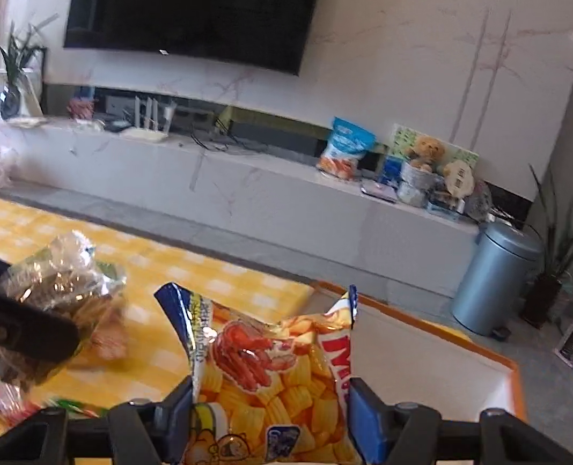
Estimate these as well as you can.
From where this photo was taken, how far away is the point at (540, 366) in centimeters?
128 centimeters
Say the depth of the point at (119, 117). Give it in centimeters.
184 centimeters
Estimate the distance between the camera and the point at (418, 300). Give it in centimeters.
153 centimeters
